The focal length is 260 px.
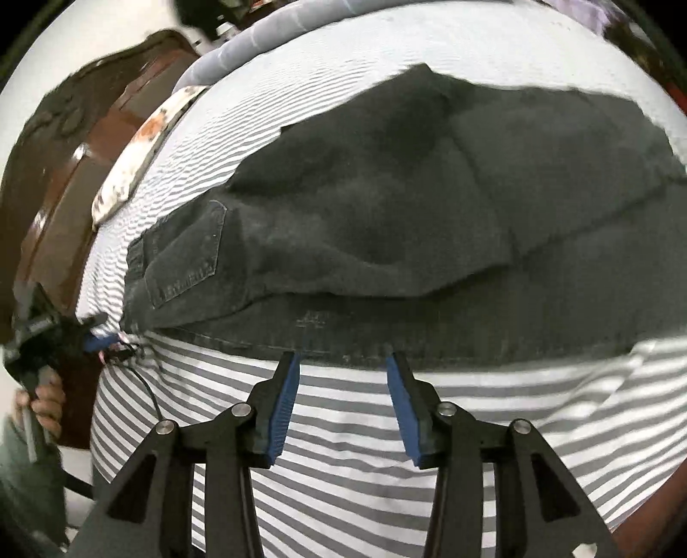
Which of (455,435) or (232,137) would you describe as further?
(232,137)

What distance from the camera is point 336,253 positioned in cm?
20.2

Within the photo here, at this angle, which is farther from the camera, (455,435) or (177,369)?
(177,369)

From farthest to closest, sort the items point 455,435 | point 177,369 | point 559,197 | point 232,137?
point 232,137 > point 177,369 > point 559,197 > point 455,435

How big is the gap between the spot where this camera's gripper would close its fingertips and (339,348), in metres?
0.054

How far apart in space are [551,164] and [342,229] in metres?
0.189

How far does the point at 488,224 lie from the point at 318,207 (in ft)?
0.452

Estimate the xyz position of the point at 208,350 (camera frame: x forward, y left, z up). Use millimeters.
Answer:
(243, 138, -64)

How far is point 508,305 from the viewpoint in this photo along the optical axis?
0.140m

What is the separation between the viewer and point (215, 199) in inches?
10.27

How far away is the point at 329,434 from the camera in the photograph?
0.527 feet

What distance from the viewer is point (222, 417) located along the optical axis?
71 mm

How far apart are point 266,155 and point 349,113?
0.089m

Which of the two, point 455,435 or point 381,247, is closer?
point 455,435

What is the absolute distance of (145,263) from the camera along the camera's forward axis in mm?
300

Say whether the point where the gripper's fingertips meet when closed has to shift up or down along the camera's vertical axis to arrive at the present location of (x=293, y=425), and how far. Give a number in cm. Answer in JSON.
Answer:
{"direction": "down", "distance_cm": 6.4}

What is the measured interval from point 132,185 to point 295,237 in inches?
29.78

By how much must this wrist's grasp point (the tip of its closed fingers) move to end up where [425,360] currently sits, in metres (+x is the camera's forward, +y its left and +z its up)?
(0.026, -0.051, -0.009)

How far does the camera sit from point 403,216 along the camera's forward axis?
0.615ft

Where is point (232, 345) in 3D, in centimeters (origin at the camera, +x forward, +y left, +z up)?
(22.6, 10.2, -5.2)

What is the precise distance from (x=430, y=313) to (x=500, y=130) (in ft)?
0.588

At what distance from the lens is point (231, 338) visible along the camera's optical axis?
0.228 m

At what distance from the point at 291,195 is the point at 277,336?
0.419 ft

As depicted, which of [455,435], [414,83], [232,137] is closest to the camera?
[455,435]

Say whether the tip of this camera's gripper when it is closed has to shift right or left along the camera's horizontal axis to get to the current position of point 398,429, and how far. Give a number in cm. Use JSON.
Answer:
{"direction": "right", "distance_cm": 3.4}

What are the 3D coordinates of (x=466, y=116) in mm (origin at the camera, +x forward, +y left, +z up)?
(189, -117, 161)

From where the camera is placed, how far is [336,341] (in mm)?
185
